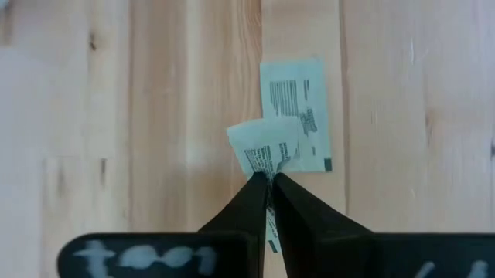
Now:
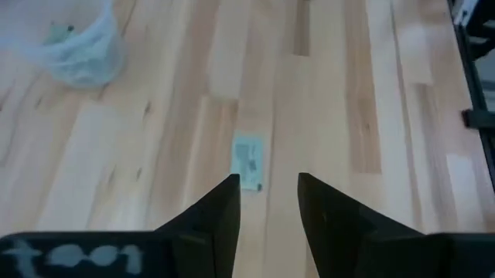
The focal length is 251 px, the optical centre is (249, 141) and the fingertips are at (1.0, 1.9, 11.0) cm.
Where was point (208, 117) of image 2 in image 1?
[204, 34]
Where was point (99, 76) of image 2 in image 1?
out of view
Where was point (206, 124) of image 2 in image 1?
[202, 50]
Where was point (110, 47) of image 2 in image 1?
out of view
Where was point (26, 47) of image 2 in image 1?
out of view
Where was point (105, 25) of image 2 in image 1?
out of view
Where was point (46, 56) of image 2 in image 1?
out of view
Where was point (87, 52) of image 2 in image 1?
out of view
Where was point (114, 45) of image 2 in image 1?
out of view
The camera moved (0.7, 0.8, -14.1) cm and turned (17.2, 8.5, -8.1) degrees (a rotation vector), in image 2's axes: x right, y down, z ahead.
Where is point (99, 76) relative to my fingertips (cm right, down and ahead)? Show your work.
Same point in image 1: out of view, so can't triangulate
Depth by eye ~ 27.1 cm
Right of the camera ~ -16.3 cm
Down from the camera ~ -7.2 cm
From the fingertips = (right, down, depth) - fingertips = (-16.3, -7.2, 27.1) - (1.0, 1.9, 11.0) = (-17.3, -9.1, 16.1) cm
Would closing now pinch that exact spot? no
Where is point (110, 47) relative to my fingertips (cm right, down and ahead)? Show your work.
Same point in image 1: out of view, so can't triangulate
Depth by eye ~ 25.6 cm
Right of the camera = (x - centre x) * depth / focal length = (110 - 249) * 25.6 / 251 = -14.2 cm
Down from the camera = (y - centre y) * depth / focal length = (47 - 141) * 25.6 / 251 = -9.6 cm
From the fingertips = (right, down, depth) - fingertips = (-14.2, -9.6, 25.6) - (1.0, 1.9, 11.0) = (-15.2, -11.5, 14.6) cm
Would closing now pinch that exact spot? no
